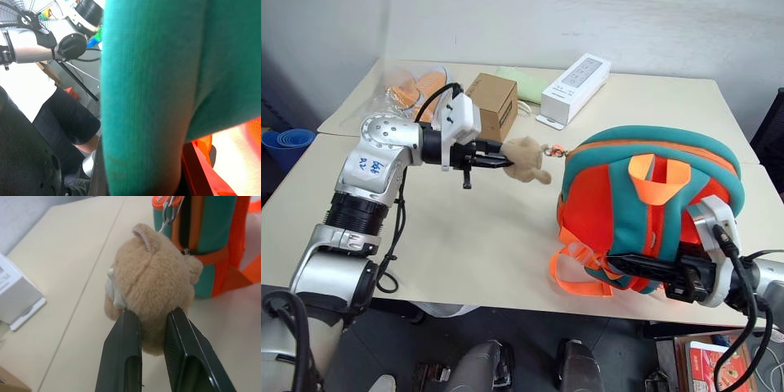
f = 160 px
1. Quick one: how much further out is pixel (18, 213) than pixel (144, 254), in meters?
0.546 m
2. So how far away from us is the plush toy near (153, 294) in this picture, in meters?
0.075 m
3. From where this photo was taken, how far away is pixel (7, 383), in meters?
0.224 m
